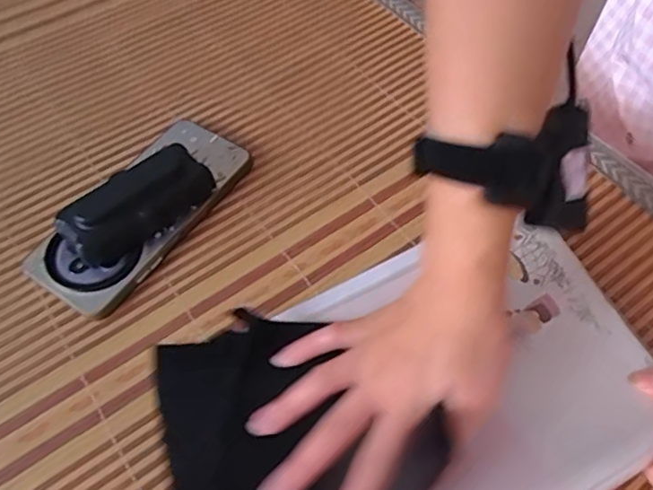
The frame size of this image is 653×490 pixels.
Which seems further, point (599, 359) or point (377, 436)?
point (599, 359)

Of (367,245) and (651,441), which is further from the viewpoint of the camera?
(367,245)

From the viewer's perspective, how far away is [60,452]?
372mm

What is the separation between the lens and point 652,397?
13.26 inches

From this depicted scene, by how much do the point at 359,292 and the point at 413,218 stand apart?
0.277ft

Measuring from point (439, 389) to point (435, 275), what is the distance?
5.8cm

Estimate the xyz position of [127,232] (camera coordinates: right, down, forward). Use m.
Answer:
(-0.141, -0.009, 0.433)

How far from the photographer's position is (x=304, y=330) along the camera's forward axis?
1.202 ft

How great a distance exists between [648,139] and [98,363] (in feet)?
1.695

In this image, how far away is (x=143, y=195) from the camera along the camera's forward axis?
43.7cm

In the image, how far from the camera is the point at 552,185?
305 mm

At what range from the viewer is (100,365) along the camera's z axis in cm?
40.2

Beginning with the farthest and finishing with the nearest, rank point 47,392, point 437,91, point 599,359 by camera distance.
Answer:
1. point 47,392
2. point 599,359
3. point 437,91

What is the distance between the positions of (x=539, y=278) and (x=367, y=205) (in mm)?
139

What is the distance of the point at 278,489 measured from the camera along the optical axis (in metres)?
0.311

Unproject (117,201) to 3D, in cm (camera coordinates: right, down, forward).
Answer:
(-14.8, -3.1, 43.4)

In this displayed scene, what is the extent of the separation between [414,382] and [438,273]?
58 millimetres

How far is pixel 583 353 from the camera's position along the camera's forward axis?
35.9 cm

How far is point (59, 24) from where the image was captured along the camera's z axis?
0.622 meters

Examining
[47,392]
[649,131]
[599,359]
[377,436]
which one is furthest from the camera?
[649,131]

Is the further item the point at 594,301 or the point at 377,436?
the point at 594,301

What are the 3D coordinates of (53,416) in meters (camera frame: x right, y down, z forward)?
(-0.172, 0.109, 0.387)

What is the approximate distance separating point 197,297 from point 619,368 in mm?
282
